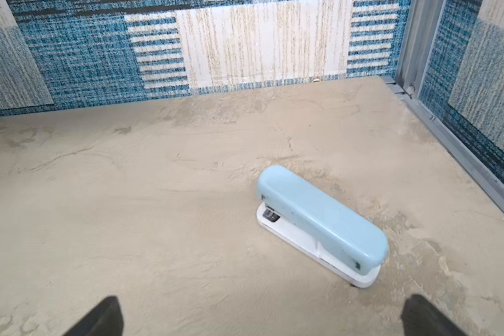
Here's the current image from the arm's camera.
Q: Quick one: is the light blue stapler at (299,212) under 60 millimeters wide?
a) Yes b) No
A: a
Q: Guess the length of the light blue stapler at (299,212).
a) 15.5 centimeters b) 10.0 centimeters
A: b
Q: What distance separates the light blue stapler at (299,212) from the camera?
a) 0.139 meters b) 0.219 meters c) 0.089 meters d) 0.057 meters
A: b
